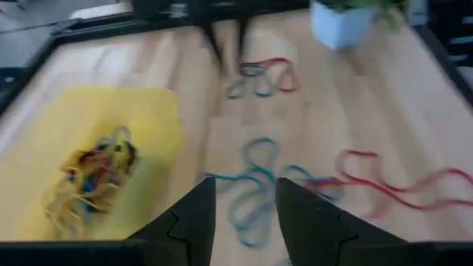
Q: If the gripper were to line up with the translucent yellow bin @ column 89, row 110, would it shift left or right?
[1] right
[2] left
A: [2] left
Q: remaining TCP advance to the translucent yellow bin @ column 89, row 110?
[1] 15 centimetres
[2] 8 centimetres
[3] 55 centimetres
[4] 29 centimetres
A: [4] 29 centimetres
